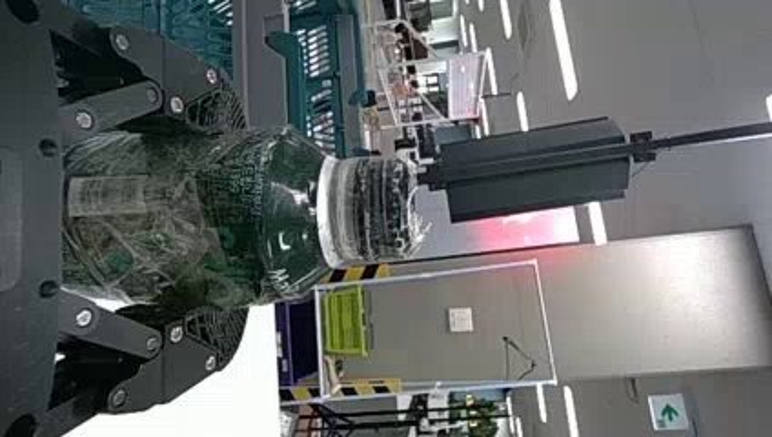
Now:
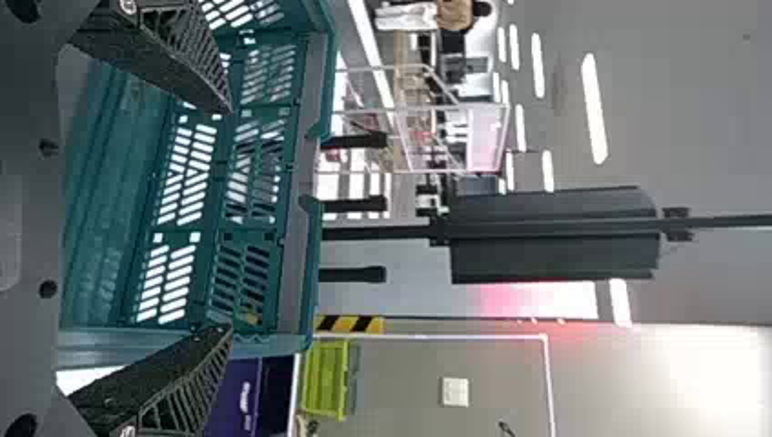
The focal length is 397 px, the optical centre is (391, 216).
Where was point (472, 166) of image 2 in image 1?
[454, 114]
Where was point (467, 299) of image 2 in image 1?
[462, 238]
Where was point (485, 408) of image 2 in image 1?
[488, 329]
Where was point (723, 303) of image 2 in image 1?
[687, 214]
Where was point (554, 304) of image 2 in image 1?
[540, 233]
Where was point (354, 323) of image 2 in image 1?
[362, 272]
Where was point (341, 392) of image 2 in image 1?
[361, 331]
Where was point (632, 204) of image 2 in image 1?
[603, 134]
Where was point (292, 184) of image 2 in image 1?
[345, 141]
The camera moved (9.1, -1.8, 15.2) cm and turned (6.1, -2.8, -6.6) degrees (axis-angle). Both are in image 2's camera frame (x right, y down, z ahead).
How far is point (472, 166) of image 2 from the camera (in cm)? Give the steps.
Same point in image 1: (454, 114)
Lens distortion: small
Corrected for the turn = (454, 114) rotated by (-6.1, 2.8, 6.6) degrees = (481, 166)
Shift in x = 481 − 472 = 9 px, too small to triangulate
Estimated depth ≈ 242.5 cm
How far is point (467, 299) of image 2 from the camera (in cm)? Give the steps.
Same point in image 1: (462, 238)
Lens distortion: small
Corrected for the turn = (462, 238) rotated by (-6.1, 2.8, 6.6) degrees = (478, 291)
Shift in x = 478 − 467 = 11 px
Pixels from centre = 478 − 391 = 87 px
Depth = (focal length × move right − pixels from centre × move ahead) / shift = (397 × 9.1 − 87 × 15.2) / 11 = (3612.7 − 1322.4) / 11 = 2290.3 / 11 = 208.2 cm
